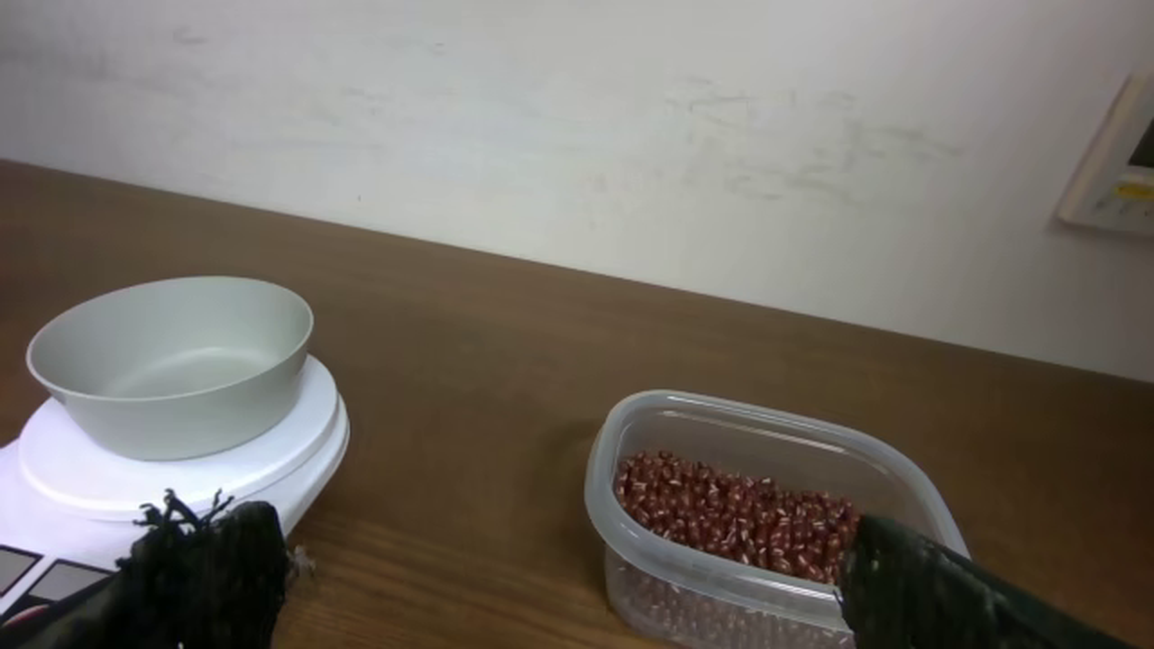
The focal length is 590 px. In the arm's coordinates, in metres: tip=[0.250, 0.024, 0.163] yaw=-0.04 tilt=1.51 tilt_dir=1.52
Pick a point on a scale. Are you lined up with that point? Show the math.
Scale: at (78, 489)
Going straight down, the gripper lands: below the image
Offset right in the image ~ -0.208 m
Offset up in the image ~ 0.127 m
Image right, in the arm's axes = (cos(yaw), sin(yaw)) = (cos(-0.04), sin(-0.04)) = (0.999, -0.040)
Image up, in the arm's axes = (-sin(yaw), cos(yaw)) = (0.040, 0.999)
Move = offset right * image right + offset up * image up = -0.208 * (0.999, -0.040) + 0.127 * (0.040, 0.999) = (-0.203, 0.135) m
Goal = tip + move = (0.250, 0.024) + (-0.203, 0.135) = (0.047, 0.159) m
Distance to move = sqrt((-0.203)**2 + 0.135**2) = 0.244 m
Lined up (within 0.02 m)? 0.244 >= 0.02, so no
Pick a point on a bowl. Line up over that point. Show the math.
Bowl: at (166, 361)
Going straight down, the gripper lands: below the image
Offset right in the image ~ -0.221 m
Offset up in the image ~ 0.215 m
Image right, in the arm's axes = (cos(yaw), sin(yaw)) = (cos(-0.04), sin(-0.04)) = (0.999, -0.040)
Image up, in the arm's axes = (-sin(yaw), cos(yaw)) = (0.040, 0.999)
Move = offset right * image right + offset up * image up = -0.221 * (0.999, -0.040) + 0.215 * (0.040, 0.999) = (-0.212, 0.224) m
Goal = tip + move = (0.250, 0.024) + (-0.212, 0.224) = (0.038, 0.248) m
Distance to move = sqrt((-0.212)**2 + 0.224**2) = 0.308 m
Lined up before the move (within 0.02 m)? 0.308 >= 0.02, so no
